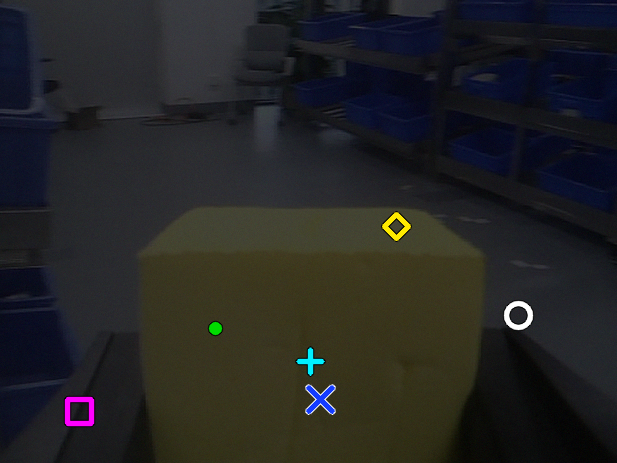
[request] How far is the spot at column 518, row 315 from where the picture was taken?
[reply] 2029 mm
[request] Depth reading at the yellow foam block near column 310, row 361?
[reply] 87 mm
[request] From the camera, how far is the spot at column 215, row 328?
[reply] 85 mm
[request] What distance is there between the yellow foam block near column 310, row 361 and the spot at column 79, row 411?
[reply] 34 mm
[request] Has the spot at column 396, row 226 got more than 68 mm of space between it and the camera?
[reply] yes
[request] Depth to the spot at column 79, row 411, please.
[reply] 87 mm
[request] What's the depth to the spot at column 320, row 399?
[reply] 88 mm
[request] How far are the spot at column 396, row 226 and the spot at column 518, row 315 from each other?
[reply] 2070 mm
